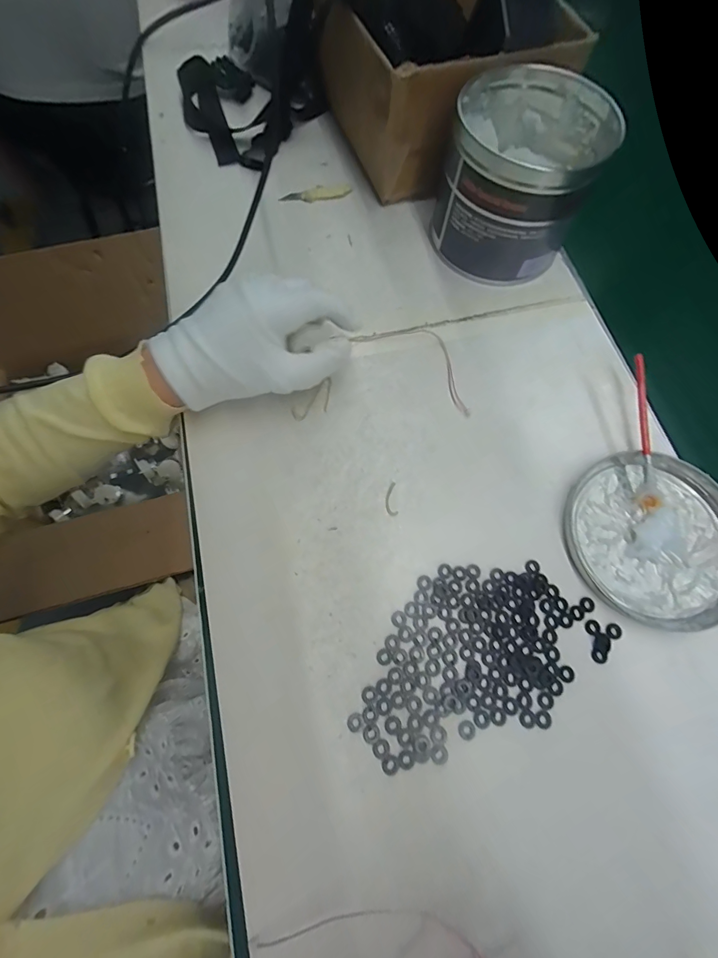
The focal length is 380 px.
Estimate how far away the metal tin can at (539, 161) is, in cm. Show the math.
Opposite edges: (569, 70), (453, 269)
True span ~ 20.9 cm
Span in pixels = sqrt((569 - 453)**2 + (269 - 70)**2) = 230 px
Distance from the camera = focal length * true span / span in pixels = 380 * 20.9 / 230 = 34.5 cm
